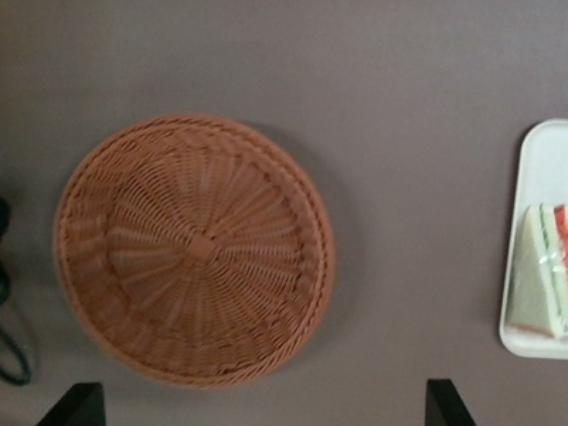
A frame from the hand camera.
1. The surface at column 58, row 415 — depth, in millimetres? No need to be exact.
130
2. Estimate the camera's range to the surface at column 517, row 33. (in millimetres) No need to be exact.
537
3. how far away is the surface at column 138, row 200 from the camera in this shot
(in millimetres) No need to be exact.
615
4. Find the distance between the surface at column 269, row 60 and the camera. (in millimetres) No need to be exact.
578
5. What's the length of the vector from the surface at column 408, row 75 to the surface at column 333, row 24, in millimetres? No need to be exact.
94
6. Camera distance of the surface at column 408, row 75, in millimetres? No need to be exact.
562
